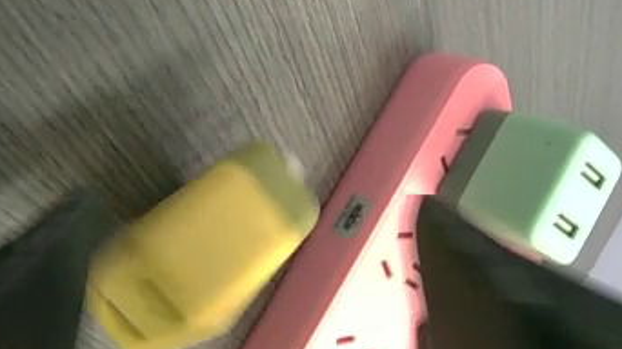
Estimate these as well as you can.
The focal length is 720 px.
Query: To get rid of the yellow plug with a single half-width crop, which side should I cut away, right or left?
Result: left
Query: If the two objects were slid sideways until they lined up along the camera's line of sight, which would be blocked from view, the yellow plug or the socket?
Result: the socket
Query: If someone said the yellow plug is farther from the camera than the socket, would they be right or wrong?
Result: wrong
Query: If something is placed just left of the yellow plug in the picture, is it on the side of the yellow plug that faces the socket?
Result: no
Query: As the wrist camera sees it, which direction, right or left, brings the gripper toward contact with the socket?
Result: right
